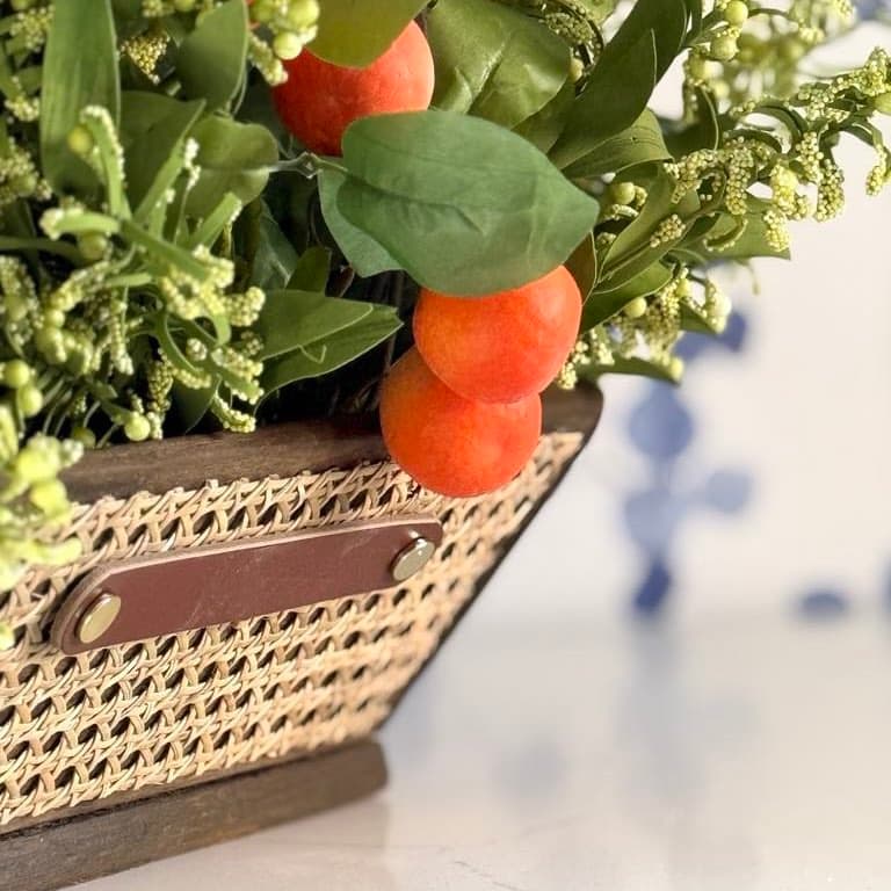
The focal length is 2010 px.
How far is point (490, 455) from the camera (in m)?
0.61
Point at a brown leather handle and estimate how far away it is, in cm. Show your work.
Pixel: (237, 582)
Opposite edges: (56, 621), (439, 537)
Apparent size = √((439 − 56)² + (621 − 537)²) = 392 px
Physical size ≈ 12.0 cm
Depth = focal length × physical size / apparent size = 2010 × 12.0 / 392 = 61.5 cm
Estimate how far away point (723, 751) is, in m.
0.85
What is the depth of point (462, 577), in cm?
75.3
